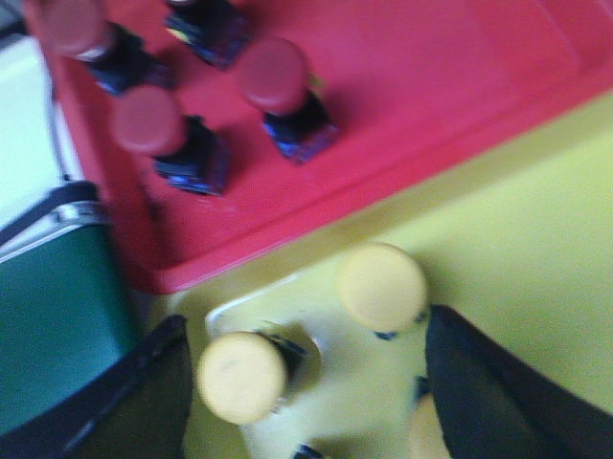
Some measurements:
the spot at pixel (556, 428) camera range ... 6.5 cm
measured distance the spot at pixel (98, 369) to the spot at pixel (577, 66) ... 31.4 cm
estimated depth of the spot at pixel (362, 42) ... 31.7 cm
the spot at pixel (577, 66) z-depth ... 28.6 cm
Euclidean distance the spot at pixel (58, 158) to the spot at pixel (322, 67) ... 19.7 cm
the spot at pixel (322, 67) depth (from camera) ... 31.8 cm
nearest to cam (the spot at pixel (58, 158)|the spot at pixel (556, 215)) ... the spot at pixel (556, 215)
dist the spot at pixel (362, 42) to the spot at pixel (556, 215) ... 16.3 cm
